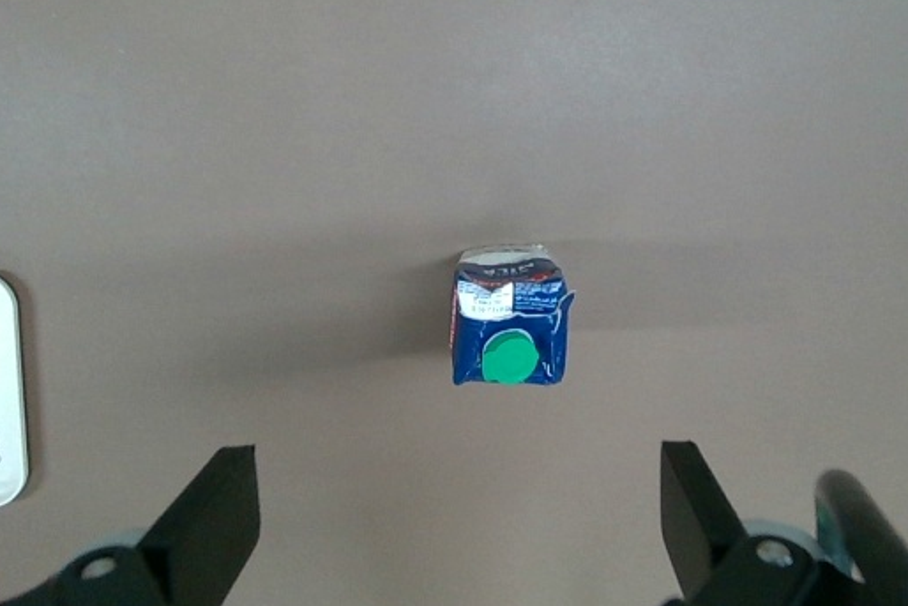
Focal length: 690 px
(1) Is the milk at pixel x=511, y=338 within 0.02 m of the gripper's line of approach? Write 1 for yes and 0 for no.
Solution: 0
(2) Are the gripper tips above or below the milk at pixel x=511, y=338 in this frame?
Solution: below
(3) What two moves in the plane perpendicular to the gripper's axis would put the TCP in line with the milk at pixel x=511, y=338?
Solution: 0.017 m to the right and 0.046 m down
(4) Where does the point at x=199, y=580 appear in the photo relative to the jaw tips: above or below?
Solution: below
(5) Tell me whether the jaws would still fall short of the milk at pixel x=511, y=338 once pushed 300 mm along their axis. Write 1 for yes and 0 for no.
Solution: 0
